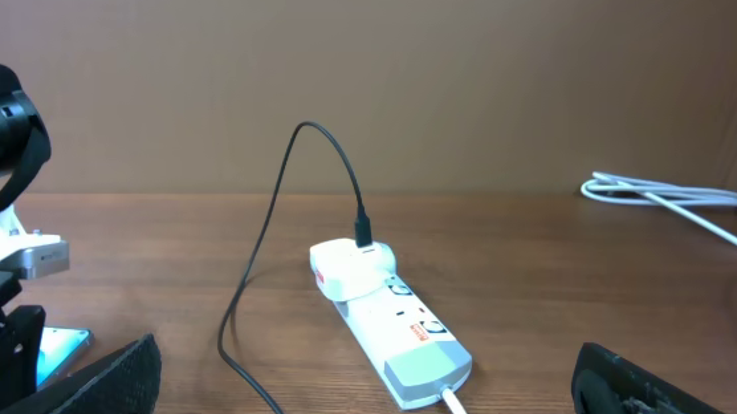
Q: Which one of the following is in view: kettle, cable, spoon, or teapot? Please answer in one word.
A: Cable
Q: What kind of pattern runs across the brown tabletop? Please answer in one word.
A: Woodgrain
Q: camera to the socket at (391, 319) distance pls
Round it. Tell me briefly.
A: 36 cm or so.
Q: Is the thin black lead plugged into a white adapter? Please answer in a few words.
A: Yes, it is.
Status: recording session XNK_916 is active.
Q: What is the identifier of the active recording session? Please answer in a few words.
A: XNK_916
